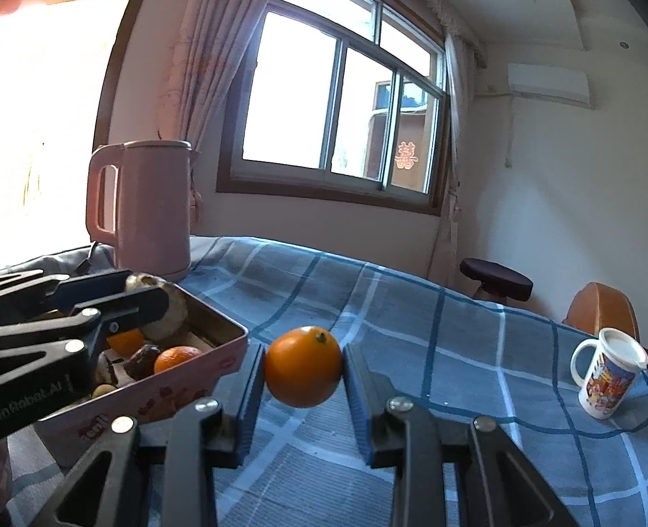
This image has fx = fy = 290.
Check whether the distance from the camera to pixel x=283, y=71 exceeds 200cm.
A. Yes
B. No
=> B.
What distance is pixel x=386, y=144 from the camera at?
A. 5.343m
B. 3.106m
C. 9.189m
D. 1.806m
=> D.
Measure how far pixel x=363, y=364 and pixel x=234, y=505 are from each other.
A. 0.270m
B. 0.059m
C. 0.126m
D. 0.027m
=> C.
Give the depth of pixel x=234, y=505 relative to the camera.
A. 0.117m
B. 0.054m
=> A.
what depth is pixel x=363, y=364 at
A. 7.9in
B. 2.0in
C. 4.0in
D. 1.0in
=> C.
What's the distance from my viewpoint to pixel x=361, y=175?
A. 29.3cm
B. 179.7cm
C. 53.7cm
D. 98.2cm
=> B.
